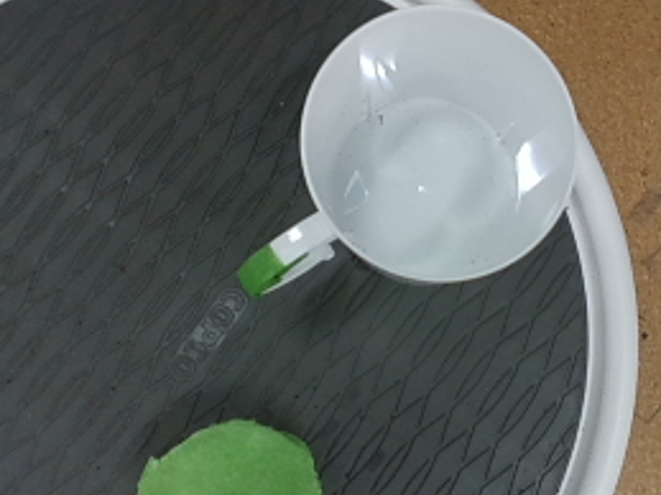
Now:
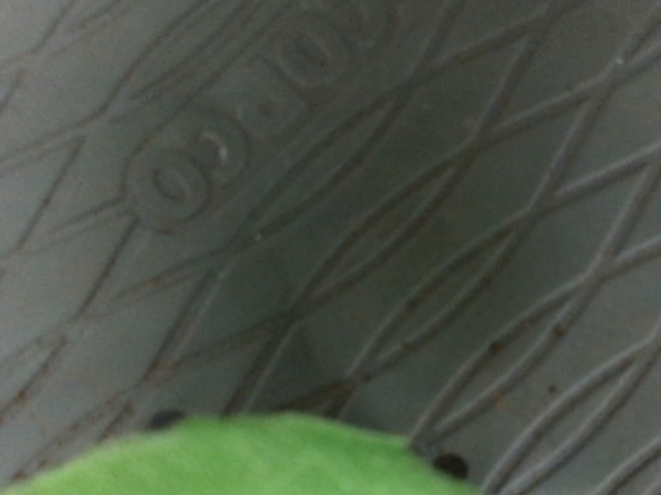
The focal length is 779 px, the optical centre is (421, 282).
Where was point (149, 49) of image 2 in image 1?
[170, 325]
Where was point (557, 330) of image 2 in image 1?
[315, 387]
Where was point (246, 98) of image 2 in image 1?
[204, 334]
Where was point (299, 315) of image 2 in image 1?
[232, 398]
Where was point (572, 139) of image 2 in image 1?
[309, 327]
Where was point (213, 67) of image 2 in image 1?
[191, 327]
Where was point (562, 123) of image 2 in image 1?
[305, 322]
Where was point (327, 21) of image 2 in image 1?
[225, 305]
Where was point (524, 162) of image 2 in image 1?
[295, 337]
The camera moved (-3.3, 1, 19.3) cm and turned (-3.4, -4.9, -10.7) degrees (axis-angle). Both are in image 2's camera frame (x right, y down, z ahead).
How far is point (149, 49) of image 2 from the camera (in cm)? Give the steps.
In image 1: (170, 325)
Lens distortion: small
With the camera's turn undone = (170, 325) rotated by (3.4, 4.9, 10.7) degrees = (242, 238)
Disparity in y = 238 - 49 = 189 px
Pixels from centre = 238 - 282 = -44 px
Depth = (focal length × move down - pixels from centre × move ahead) / disparity = (779 × 1 - (-44) × 19.3) / 189 = (779 - (-849.2)) / 189 = 1628.2 / 189 = 8.6 cm
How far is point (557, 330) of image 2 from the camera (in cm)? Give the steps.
In image 1: (315, 387)
Lens distortion: small
With the camera's turn undone = (315, 387) rotated by (3.4, 4.9, 10.7) degrees = (369, 325)
Disparity in x = 369 - 557 = -188 px
Pixels from centre = 369 - 421 = -52 px
Depth = (focal length × move right - pixels from centre × move ahead) / disparity = (779 × (-3.3) - (-52) × 19.3) / (-188) = (-2570.7 - (-1003.6)) / (-188) = -1567.1 / (-188) = 8.3 cm
